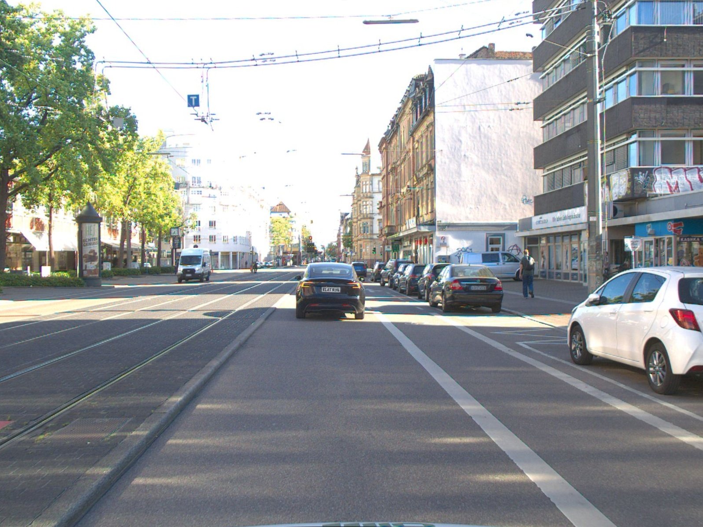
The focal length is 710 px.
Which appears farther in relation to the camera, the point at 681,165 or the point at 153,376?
the point at 681,165

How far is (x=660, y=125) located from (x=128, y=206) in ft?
186

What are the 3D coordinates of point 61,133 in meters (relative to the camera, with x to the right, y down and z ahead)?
(-17.21, -7.33, 41.82)

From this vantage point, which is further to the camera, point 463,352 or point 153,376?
point 463,352

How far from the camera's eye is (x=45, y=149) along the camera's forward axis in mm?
45076

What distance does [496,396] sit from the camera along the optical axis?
8.03 meters

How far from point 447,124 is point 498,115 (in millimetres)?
3852

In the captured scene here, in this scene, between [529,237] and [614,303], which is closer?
[614,303]

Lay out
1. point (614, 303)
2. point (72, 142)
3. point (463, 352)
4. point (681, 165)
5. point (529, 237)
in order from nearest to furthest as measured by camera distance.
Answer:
point (614, 303) < point (463, 352) < point (681, 165) < point (72, 142) < point (529, 237)

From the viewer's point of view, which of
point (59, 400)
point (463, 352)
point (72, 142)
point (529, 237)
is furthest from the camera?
point (529, 237)

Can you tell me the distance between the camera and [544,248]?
46.9m

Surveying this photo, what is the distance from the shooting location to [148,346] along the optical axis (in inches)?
470

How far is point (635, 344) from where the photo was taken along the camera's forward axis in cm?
952

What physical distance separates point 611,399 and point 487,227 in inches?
1809

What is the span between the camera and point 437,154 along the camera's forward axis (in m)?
53.0

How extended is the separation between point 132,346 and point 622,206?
2757 centimetres

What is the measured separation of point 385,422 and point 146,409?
89.4 inches

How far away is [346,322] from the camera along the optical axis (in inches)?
687

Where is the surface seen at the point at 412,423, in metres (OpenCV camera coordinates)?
(0.57, 1.42, 6.64)

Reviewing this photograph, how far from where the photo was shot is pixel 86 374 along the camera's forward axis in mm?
8652

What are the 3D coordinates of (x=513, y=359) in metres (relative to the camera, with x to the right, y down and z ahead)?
(2.58, 1.44, 11.31)

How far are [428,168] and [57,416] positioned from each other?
1981 inches

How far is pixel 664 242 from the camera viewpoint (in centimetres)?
2828
